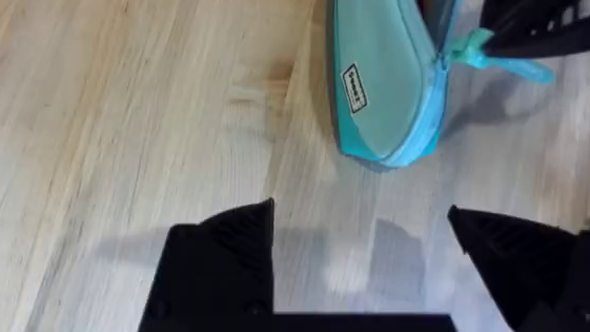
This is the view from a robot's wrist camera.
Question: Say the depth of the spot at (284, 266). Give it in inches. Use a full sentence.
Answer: From the viewpoint of this photo, the spot at (284, 266) is 11.6 inches away.

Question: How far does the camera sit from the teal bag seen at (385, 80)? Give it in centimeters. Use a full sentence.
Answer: The teal bag seen at (385, 80) is at a depth of 24.5 centimeters.

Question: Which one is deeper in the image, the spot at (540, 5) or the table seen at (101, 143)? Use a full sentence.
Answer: In this photo, of the table seen at (101, 143) and the spot at (540, 5), the more distant one is the table seen at (101, 143).

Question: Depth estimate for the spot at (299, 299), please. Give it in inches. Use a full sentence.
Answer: The camera sees the spot at (299, 299) at a depth of 11.5 inches.

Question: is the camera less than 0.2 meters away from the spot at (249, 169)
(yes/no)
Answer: No.

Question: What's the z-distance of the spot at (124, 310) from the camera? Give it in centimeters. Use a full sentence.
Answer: Along the camera's viewing axis, the spot at (124, 310) is 27.3 centimeters out.

